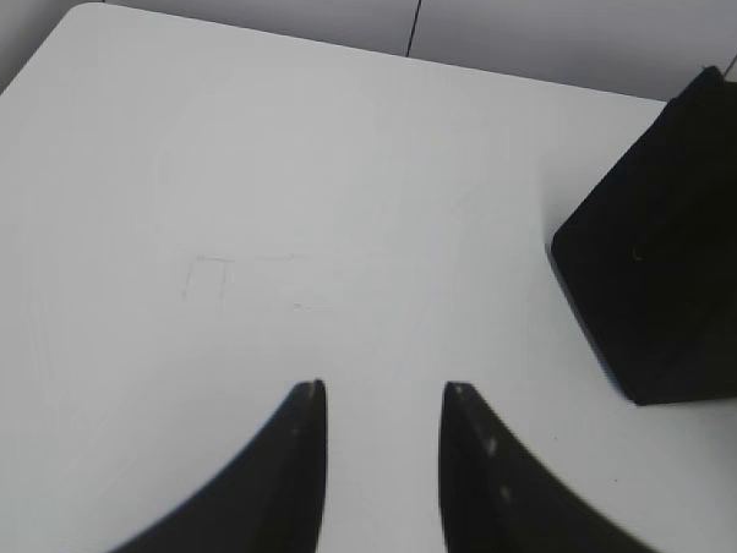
1. checking depth order, the bag at x=672, y=259 or pixel x=604, y=129 nearer the camera?
bag at x=672, y=259
2. Pixel x=582, y=189: more than 80cm from the lens or not? Reply YES or NO.
NO
3. whats closer to the camera pixel x=688, y=135 or pixel x=496, y=176
pixel x=688, y=135
